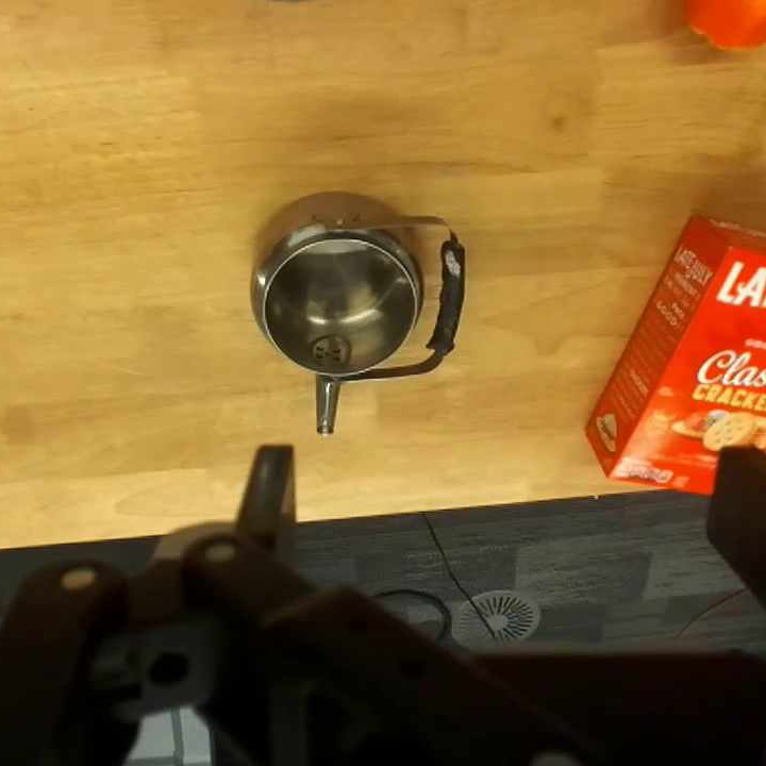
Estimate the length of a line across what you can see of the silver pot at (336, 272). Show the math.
Physical size ≈ 14.7 cm
Edge pixels: (270, 341), (455, 236)
Size in the image = √((455 − 270)² + (341 − 236)²) = 213 px
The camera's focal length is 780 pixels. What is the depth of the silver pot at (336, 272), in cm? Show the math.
Depth = focal length × physical size ÷ size in the image = 780 × 14.7 ÷ 213 = 53.8 cm
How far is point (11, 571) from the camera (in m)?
1.22
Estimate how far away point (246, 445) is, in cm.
64.2
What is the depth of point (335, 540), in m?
1.77
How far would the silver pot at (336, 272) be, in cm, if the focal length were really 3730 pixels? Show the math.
Depth = focal length × physical size ÷ size in the image = 3730 × 14.7 ÷ 213 = 257.4 cm
